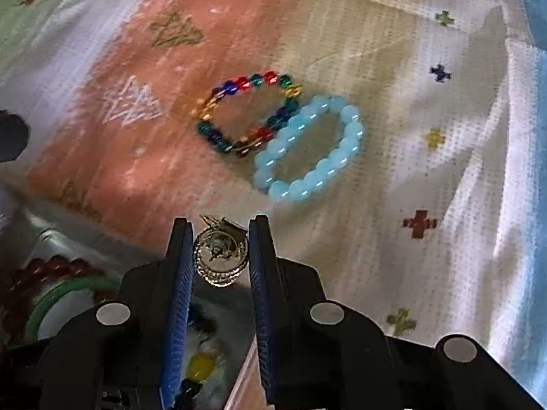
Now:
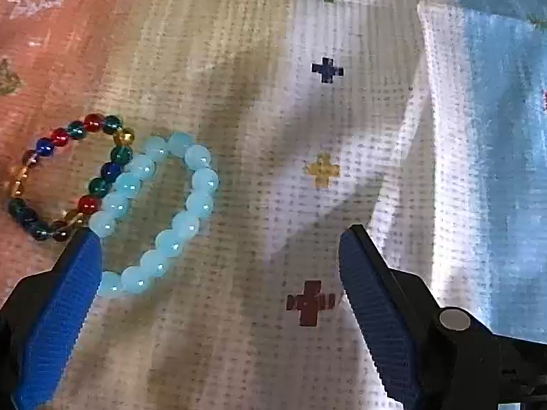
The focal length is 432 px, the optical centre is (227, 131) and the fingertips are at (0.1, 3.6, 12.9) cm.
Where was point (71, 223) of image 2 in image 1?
[251, 145]
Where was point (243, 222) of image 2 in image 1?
[377, 164]
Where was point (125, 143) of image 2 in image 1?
[295, 96]
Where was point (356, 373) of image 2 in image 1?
[448, 274]
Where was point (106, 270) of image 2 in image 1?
[276, 182]
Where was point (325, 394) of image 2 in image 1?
[425, 287]
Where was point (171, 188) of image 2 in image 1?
[327, 133]
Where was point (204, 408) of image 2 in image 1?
[341, 287]
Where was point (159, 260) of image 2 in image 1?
[318, 179]
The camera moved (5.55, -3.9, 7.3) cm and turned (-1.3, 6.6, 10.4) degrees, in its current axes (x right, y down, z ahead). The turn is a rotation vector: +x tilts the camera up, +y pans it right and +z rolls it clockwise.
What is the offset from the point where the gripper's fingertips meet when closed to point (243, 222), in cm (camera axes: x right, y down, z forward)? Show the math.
Match in image 1: (377, 164)
Lens distortion: small
Corrected for the turn = (377, 164) rotated by (1.3, -6.6, -10.4) degrees = (326, 131)
Shift in y = 131 - 222 = -91 px
Pixels from centre = 131 - 131 = 0 px
Depth = (focal length * move down - pixels from centre * move ahead) / shift = (432 * (-3.9) - 0 * 7.3) / (-91) = (-1684.8 - 0) / (-91) = -1684.8 / (-91) = 18.5 cm
Right of the camera = (x - centre x) * depth / focal length = (243 - 227) * 18.5 / 432 = 0.7 cm
Down from the camera = (y - centre y) * depth / focal length = (222 - 131) * 18.5 / 432 = 3.9 cm
From the fingertips = (right, down, depth) - fingertips = (0.7, 3.9, 18.5) - (0.1, 3.6, 12.9) = (0.6, 0.3, 5.6) cm
Between the fingers? no
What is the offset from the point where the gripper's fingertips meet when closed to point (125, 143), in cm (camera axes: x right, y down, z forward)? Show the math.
Match in image 1: (295, 96)
Lens distortion: small
Corrected for the turn = (295, 96) rotated by (1.3, -6.6, -10.4) degrees = (237, 79)
Shift in x = 237 - 125 = 112 px
Pixels from centre = 237 - 227 = 10 px
Depth = (focal length * move right - pixels from centre * move ahead) / shift = (432 * 5.55 - 10 * 7.3) / 112 = (2397.6 - 73) / 112 = 2324.6 / 112 = 20.8 cm
Right of the camera = (x - centre x) * depth / focal length = (125 - 227) * 20.8 / 432 = -4.9 cm
Down from the camera = (y - centre y) * depth / focal length = (143 - 131) * 20.8 / 432 = 0.6 cm
From the fingertips = (right, down, depth) - fingertips = (-4.9, 0.6, 20.8) - (0.1, 3.6, 12.9) = (-5.0, -3.0, 7.9) cm
Between the fingers? no
